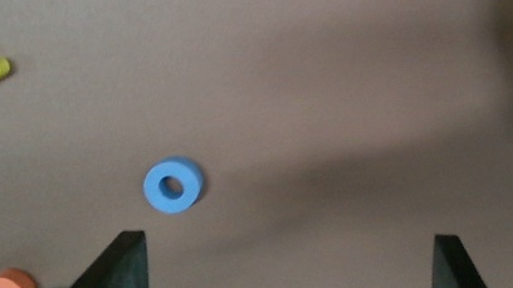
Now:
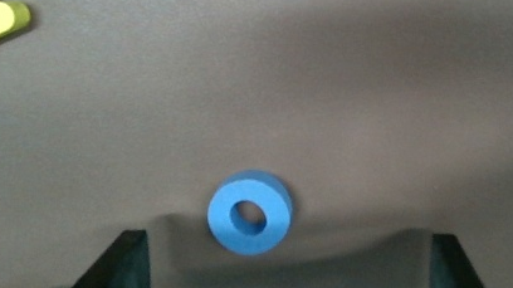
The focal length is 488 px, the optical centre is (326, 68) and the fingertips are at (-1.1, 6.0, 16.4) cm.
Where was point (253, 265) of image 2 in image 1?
[176, 219]
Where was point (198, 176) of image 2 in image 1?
[135, 163]
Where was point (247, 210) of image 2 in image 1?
[171, 182]
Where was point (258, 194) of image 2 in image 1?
[177, 171]
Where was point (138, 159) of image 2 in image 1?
[92, 156]
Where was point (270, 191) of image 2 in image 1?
[185, 169]
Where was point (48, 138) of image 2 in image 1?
[27, 150]
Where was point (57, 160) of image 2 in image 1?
[33, 164]
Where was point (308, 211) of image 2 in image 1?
[215, 180]
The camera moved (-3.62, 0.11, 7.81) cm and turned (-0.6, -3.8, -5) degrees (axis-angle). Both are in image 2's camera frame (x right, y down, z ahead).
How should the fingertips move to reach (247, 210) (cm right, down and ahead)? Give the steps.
Same point in image 1: (171, 182)
Lens distortion: small
Without the rotation = (171, 182) rotated by (0.6, 3.8, 5) degrees = (197, 162)
Shift in x = 197 - 247 = -50 px
Pixels from centre = 197 - 326 = -129 px
Depth = (focal length × move right - pixels from centre × move ahead) / shift = (488 × (-3.62) - (-129) × 7.81) / (-50) = (-1766.56 - (-1007.49)) / (-50) = -759.07 / (-50) = 15.2 cm
Right of the camera = (x - centre x) × depth / focal length = (247 - 326) × 15.2 / 488 = -2.5 cm
Down from the camera = (y - centre y) × depth / focal length = (210 - 68) × 15.2 / 488 = 4.4 cm
From the fingertips = (right, down, depth) - fingertips = (-2.5, 4.4, 15.2) - (-1.1, 6.0, 16.4) = (-1.4, -1.6, -1.2) cm
Between the fingers? maybe
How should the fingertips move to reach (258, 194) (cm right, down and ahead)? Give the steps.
Same point in image 1: (177, 171)
Lens distortion: small
Without the rotation = (177, 171) rotated by (0.6, 3.8, 5) degrees = (204, 152)
Shift in x = 204 - 258 = -54 px
Pixels from centre = 204 - 326 = -122 px
Depth = (focal length × move right - pixels from centre × move ahead) / shift = (488 × (-3.62) - (-122) × 7.81) / (-54) = (-1766.56 - (-952.82)) / (-54) = -813.74 / (-54) = 15.1 cm
Right of the camera = (x - centre x) × depth / focal length = (258 - 326) × 15.1 / 488 = -2.1 cm
Down from the camera = (y - centre y) × depth / focal length = (194 - 68) × 15.1 / 488 = 3.9 cm
From the fingertips = (right, down, depth) - fingertips = (-2.1, 3.9, 15.1) - (-1.1, 6.0, 16.4) = (-1.0, -2.1, -1.3) cm
Between the fingers? no
